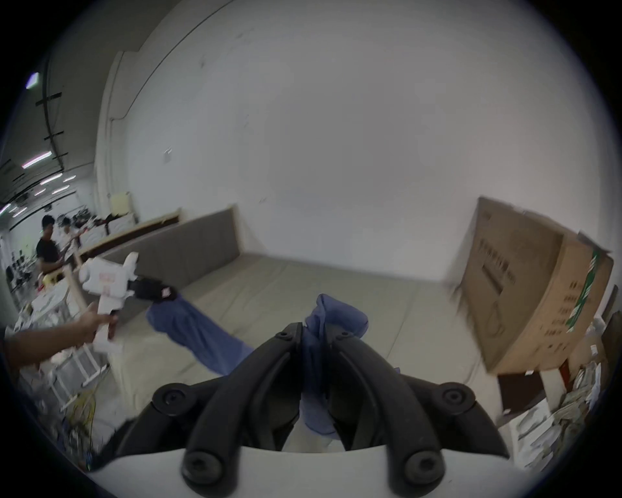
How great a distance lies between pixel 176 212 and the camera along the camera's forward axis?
5.073 ft

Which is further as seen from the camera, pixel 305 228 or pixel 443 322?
pixel 305 228

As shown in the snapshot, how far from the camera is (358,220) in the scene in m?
0.954

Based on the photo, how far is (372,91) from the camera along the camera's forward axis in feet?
2.154

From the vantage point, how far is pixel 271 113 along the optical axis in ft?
2.995

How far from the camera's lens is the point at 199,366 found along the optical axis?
43.6 cm

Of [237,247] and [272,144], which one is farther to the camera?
[237,247]

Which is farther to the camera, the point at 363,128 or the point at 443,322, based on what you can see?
the point at 363,128

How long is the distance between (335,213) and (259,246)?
647mm

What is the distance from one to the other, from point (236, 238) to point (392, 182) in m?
1.084

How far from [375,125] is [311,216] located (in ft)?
1.999

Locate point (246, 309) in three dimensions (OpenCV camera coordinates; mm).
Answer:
(-268, 252, 709)

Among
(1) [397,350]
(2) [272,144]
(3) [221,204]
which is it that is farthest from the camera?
(3) [221,204]

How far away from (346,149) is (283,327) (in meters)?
0.866

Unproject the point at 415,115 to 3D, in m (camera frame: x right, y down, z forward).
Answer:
(0.495, -0.630, 0.626)

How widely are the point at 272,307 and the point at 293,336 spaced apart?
2.228ft

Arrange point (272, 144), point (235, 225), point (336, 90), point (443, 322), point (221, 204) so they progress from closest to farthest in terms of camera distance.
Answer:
point (443, 322)
point (336, 90)
point (272, 144)
point (235, 225)
point (221, 204)

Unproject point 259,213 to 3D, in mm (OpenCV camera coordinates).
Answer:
(-351, -244, 1224)

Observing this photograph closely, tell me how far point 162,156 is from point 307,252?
2.184 metres

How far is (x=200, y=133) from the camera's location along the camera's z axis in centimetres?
119.7

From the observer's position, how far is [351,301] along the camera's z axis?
2.444 feet

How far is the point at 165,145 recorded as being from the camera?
149.0cm

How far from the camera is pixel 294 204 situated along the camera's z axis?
1.083 meters
